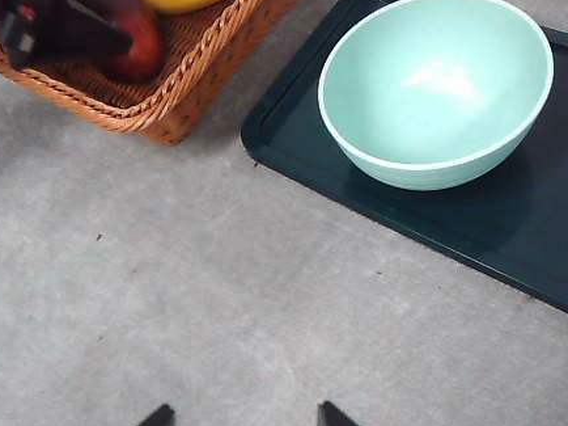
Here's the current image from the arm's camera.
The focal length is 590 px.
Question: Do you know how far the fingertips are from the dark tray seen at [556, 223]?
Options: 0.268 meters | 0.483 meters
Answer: 0.268 meters

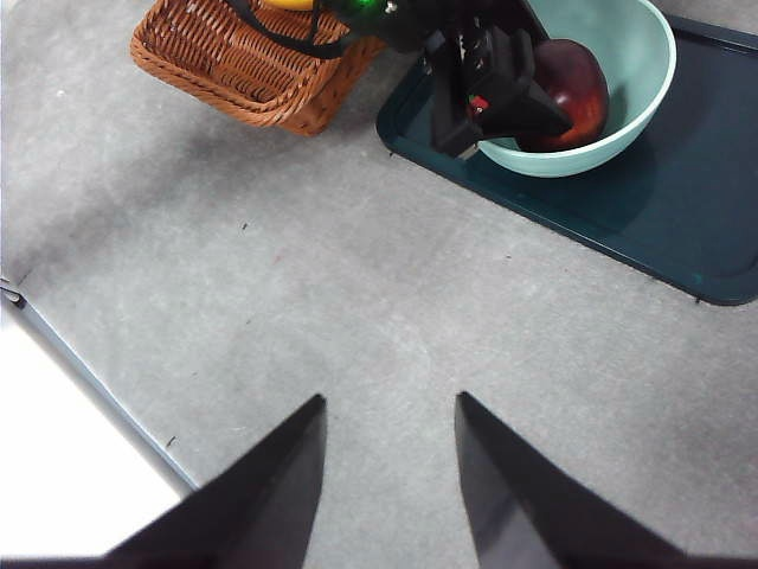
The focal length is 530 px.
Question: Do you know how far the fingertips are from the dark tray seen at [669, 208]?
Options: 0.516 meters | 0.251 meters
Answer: 0.251 meters

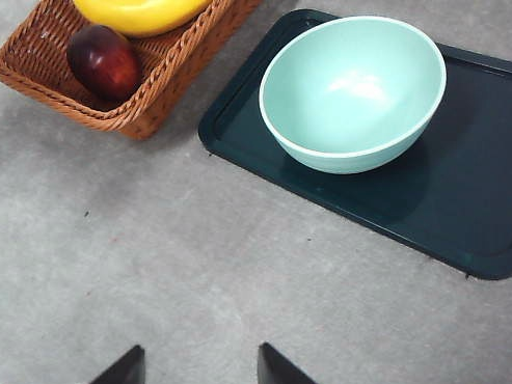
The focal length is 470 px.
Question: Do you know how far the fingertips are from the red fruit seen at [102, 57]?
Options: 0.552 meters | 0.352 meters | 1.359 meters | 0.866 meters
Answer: 0.352 meters

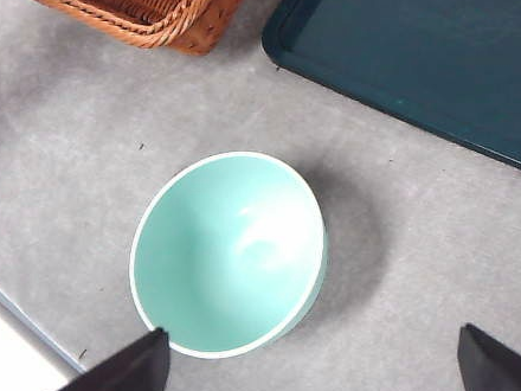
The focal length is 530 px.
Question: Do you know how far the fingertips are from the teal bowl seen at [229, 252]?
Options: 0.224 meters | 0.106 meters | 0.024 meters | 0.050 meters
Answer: 0.224 meters

